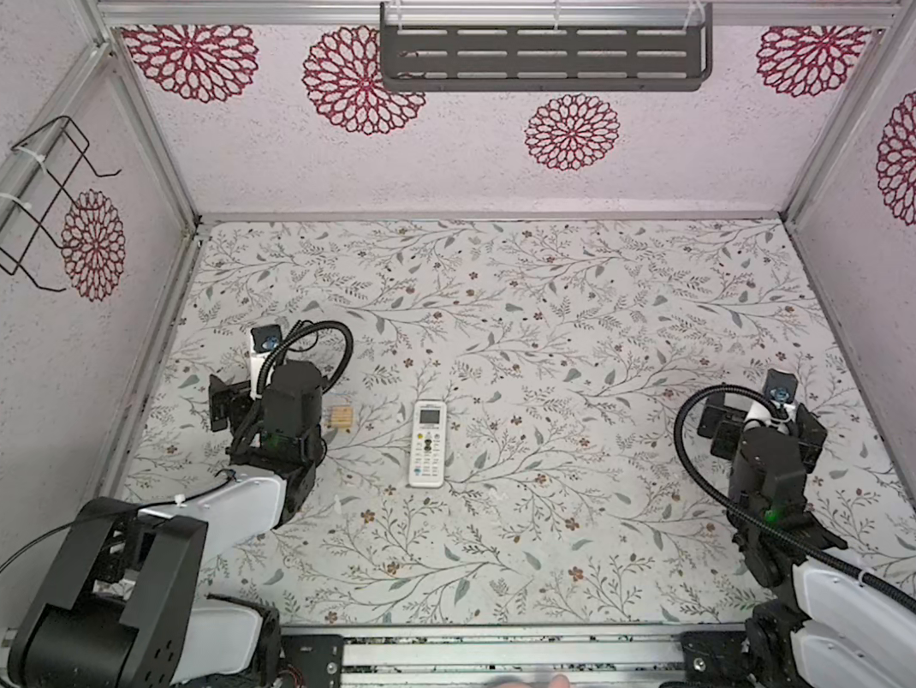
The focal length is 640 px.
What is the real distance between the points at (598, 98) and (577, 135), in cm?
8.1
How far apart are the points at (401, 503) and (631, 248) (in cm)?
62.5
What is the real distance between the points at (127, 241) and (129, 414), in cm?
28.5
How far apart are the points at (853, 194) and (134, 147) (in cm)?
125.7
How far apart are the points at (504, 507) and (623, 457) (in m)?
0.192
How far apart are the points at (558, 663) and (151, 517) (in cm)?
53.4
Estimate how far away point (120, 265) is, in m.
1.048
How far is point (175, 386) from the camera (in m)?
1.004
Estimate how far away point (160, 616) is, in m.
0.433
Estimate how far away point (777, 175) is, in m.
1.219
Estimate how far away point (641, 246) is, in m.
1.200
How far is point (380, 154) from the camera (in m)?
1.174
